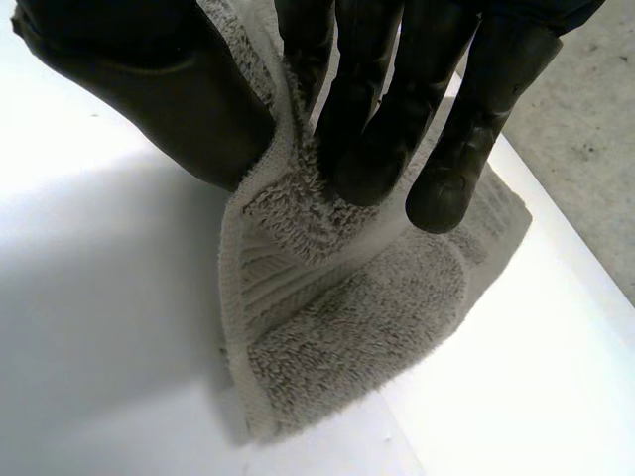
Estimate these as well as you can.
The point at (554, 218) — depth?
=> about 544 mm
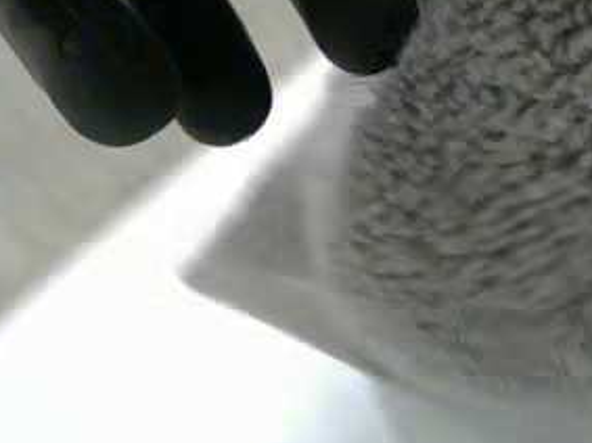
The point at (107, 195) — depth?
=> about 619 mm
